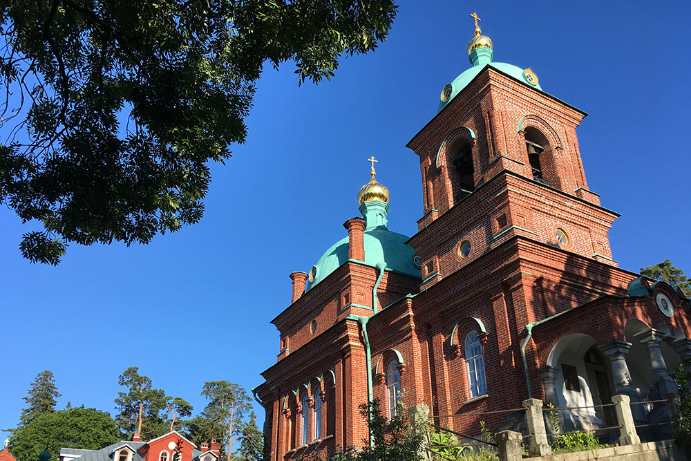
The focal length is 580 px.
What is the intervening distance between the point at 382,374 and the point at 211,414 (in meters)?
34.2

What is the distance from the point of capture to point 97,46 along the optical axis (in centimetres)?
749

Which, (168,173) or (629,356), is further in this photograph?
(629,356)

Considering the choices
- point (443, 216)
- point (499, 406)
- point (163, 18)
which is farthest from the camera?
point (443, 216)

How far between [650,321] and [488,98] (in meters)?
8.30

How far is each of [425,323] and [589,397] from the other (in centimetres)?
485

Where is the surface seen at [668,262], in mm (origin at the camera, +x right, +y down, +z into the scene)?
(17321, 1741, 31016)

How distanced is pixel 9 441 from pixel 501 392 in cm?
4450

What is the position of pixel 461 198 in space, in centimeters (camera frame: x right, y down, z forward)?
(374, -105, 1869)

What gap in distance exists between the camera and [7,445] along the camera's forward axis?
4428cm

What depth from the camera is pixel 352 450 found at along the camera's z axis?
56.2 ft

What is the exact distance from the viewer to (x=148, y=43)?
7.01 metres

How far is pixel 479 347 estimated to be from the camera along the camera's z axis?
14.9 meters

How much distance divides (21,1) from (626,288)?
1563 centimetres

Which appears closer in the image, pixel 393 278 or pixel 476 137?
pixel 476 137

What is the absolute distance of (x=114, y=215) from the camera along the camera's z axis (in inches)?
322

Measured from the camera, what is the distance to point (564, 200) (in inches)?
653

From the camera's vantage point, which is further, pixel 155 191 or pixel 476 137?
pixel 476 137

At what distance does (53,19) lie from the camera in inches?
283

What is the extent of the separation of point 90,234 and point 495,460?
24.9 ft

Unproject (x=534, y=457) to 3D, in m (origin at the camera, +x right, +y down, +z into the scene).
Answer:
(3.08, 3.69, 9.41)

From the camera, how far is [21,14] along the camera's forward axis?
6418 millimetres

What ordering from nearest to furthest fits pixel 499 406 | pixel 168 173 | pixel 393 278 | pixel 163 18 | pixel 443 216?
pixel 163 18 < pixel 168 173 < pixel 499 406 < pixel 443 216 < pixel 393 278
